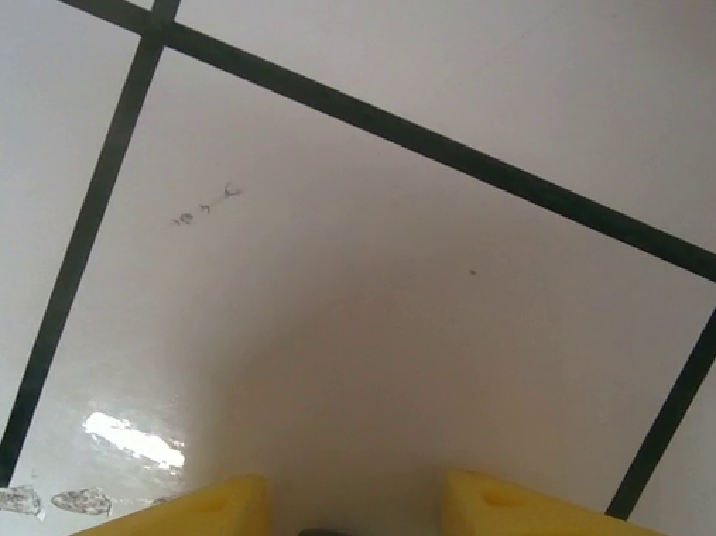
- Camera-to-spot at (38, 491) range?
(a) 9.4 centimeters (b) 5.5 centimeters
- a
- Camera-to-spot at (233, 466) range?
(a) 9.3 centimeters (b) 17.6 centimeters
- a
- Camera-to-spot at (568, 325) range?
(a) 4.2 centimeters (b) 19.0 centimeters (c) 40.3 centimeters (d) 8.9 centimeters
- d
- Camera-to-spot at (199, 96) range?
(a) 8.8 centimeters (b) 18.6 centimeters (c) 4.1 centimeters (d) 39.4 centimeters
- a
